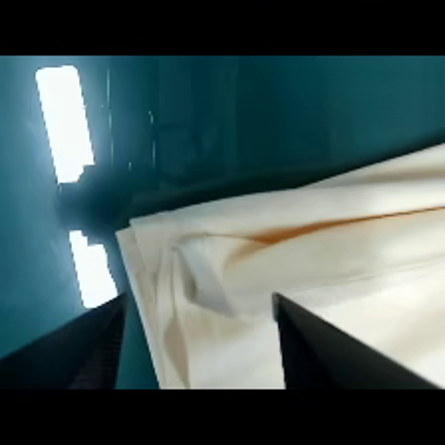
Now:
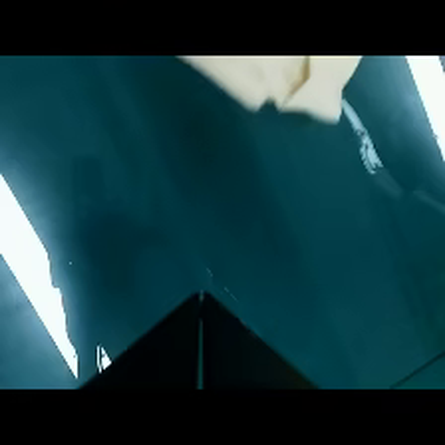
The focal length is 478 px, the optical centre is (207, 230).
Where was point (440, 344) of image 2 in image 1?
out of view
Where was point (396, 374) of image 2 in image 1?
out of view
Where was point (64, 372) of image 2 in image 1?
out of view
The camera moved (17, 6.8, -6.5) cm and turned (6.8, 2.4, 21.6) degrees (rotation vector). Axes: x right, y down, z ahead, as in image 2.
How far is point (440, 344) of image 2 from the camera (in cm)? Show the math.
Same point in image 1: out of view, so can't triangulate
Depth by eye ≈ 40.3 cm
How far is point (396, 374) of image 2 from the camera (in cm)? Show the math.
Same point in image 1: out of view, so can't triangulate
Depth by eye ≈ 39.5 cm
